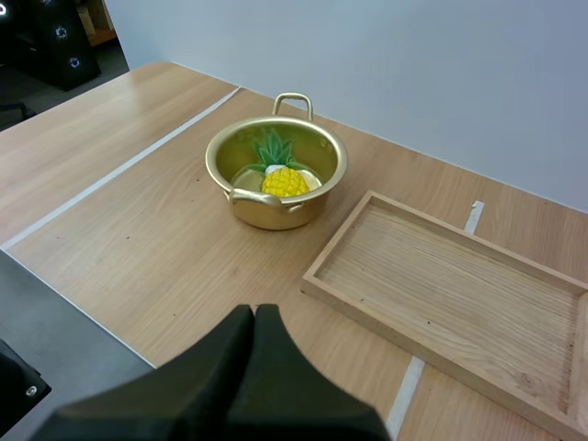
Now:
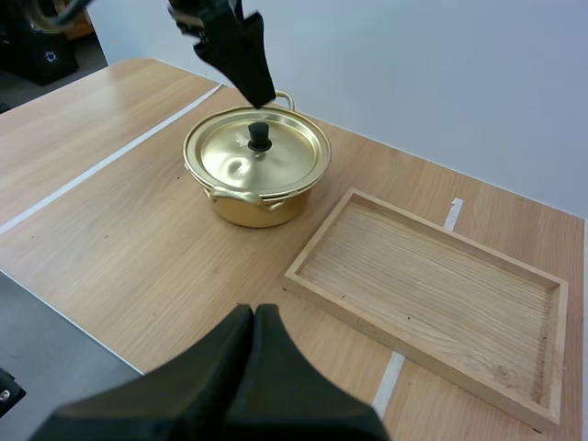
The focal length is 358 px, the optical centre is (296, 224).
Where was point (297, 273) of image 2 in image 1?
[315, 275]
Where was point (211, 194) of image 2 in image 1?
[231, 196]
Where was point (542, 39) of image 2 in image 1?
[569, 37]
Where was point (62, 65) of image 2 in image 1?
[85, 71]
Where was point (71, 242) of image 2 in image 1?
[94, 243]
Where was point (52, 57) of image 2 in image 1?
[76, 63]
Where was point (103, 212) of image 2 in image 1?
[125, 214]
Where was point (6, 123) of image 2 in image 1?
[34, 128]
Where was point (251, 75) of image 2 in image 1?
moved
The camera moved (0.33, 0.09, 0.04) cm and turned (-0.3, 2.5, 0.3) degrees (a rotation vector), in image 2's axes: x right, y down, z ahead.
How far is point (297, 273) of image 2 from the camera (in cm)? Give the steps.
Match in image 1: (315, 275)
Lens distortion: small
Corrected for the turn = (315, 275) rotated by (0.3, -2.5, -0.3) degrees = (300, 273)
Shift in x = 300 − 297 = 3 px, too small to triangulate
Depth by eye ≈ 37.1 cm
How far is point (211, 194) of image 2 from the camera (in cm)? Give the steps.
Match in image 1: (231, 196)
Lens distortion: small
Corrected for the turn = (231, 196) rotated by (0.3, -2.5, -0.3) degrees = (215, 194)
Shift in x = 215 − 211 = 4 px, too small to triangulate
Depth by eye ≈ 34.4 cm
